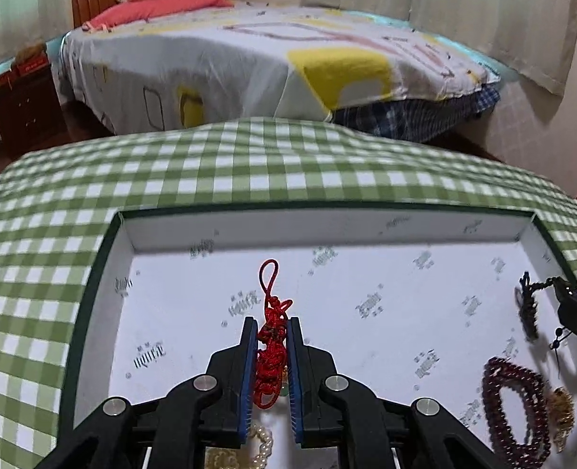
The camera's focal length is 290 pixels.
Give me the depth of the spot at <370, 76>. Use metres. 0.389 m.
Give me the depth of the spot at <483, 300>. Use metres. 0.168 m.
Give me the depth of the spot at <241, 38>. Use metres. 0.374 m.
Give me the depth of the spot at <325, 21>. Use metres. 0.768 m.
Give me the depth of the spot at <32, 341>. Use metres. 0.119 m.
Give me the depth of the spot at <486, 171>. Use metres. 0.335 m.
